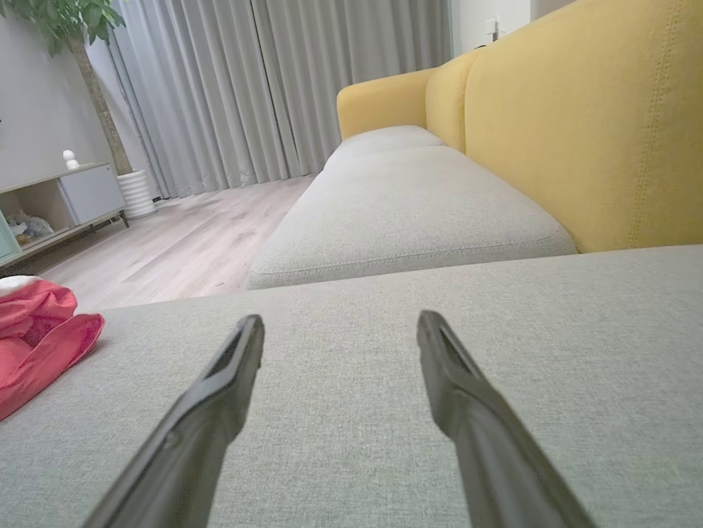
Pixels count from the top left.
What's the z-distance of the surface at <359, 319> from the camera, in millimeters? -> 345 millimeters.
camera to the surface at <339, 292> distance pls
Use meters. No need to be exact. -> 0.42 meters.
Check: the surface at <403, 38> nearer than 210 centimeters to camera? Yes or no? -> No.
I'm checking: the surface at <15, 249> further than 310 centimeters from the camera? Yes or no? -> No.
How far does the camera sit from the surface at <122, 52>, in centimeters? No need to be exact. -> 340 centimeters.
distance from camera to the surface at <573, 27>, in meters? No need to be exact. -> 0.66 meters.
